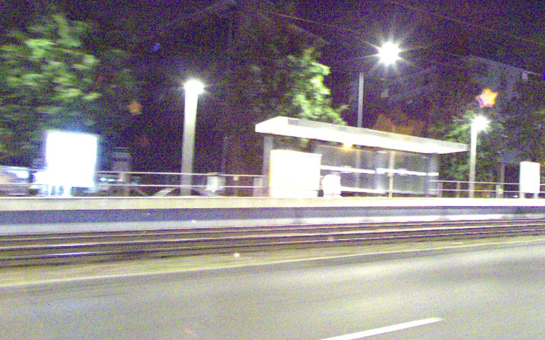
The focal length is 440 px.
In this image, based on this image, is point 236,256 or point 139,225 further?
point 139,225

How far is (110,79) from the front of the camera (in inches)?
1005

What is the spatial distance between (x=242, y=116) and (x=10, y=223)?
20643mm

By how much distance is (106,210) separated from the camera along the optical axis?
14868 mm

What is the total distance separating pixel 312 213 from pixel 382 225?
363 cm

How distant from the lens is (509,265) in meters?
7.69

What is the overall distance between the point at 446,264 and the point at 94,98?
1013 inches

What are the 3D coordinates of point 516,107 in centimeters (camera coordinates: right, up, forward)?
(2572, 636, 4546)

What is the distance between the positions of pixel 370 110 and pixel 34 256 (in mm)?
74815

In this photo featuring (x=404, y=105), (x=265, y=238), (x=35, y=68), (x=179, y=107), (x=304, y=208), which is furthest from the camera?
(x=404, y=105)

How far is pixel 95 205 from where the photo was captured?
14.0m

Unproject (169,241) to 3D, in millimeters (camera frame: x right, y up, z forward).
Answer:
(-2501, -1695, 10816)

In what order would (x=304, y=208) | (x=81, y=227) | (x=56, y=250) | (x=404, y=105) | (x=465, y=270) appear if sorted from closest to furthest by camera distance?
(x=465, y=270), (x=56, y=250), (x=81, y=227), (x=304, y=208), (x=404, y=105)

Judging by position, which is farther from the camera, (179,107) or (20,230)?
(179,107)

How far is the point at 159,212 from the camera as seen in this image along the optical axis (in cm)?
1560

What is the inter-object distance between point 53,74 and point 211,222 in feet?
49.0

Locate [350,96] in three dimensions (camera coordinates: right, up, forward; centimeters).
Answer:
(1409, 1263, 7873)

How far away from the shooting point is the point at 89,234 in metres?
11.9

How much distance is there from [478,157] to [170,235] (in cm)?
4460

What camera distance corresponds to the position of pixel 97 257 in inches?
346

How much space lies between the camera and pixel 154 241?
10.7 m

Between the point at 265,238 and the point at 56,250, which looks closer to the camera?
the point at 56,250

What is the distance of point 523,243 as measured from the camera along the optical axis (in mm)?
10591
